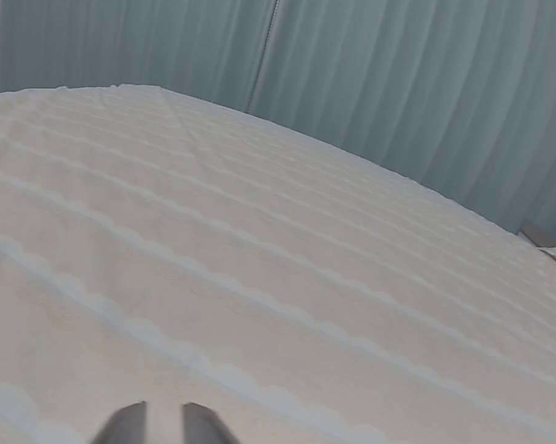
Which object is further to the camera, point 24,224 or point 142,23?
point 142,23

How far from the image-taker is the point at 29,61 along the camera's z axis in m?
1.35

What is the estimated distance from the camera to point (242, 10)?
1.20 meters

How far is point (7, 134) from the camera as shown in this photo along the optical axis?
312 mm

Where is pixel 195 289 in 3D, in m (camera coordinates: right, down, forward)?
(-0.054, 0.046, 0.208)

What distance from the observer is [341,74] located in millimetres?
1259

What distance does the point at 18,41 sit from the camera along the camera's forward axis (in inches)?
51.42

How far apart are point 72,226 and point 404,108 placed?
1.33 m

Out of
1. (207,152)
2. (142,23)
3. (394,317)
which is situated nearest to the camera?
(394,317)

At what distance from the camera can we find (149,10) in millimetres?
1223

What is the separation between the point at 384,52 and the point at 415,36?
0.14 metres

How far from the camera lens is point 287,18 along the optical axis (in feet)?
3.92

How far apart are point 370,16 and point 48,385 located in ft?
4.74

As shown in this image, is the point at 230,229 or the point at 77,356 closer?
the point at 77,356

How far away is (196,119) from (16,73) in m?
1.63

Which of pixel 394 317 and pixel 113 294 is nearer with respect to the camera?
pixel 113 294

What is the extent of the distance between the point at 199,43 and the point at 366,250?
1.26m

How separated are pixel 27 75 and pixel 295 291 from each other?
2048mm

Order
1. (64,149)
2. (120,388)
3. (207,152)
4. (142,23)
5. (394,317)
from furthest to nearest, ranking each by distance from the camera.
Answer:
(142,23) → (207,152) → (64,149) → (394,317) → (120,388)

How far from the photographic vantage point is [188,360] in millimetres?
156

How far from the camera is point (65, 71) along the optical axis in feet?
4.49

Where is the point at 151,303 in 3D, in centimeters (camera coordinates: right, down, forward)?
(-7.5, 5.0, 18.0)

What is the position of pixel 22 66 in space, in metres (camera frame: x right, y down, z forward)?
(-1.410, -0.991, 1.366)
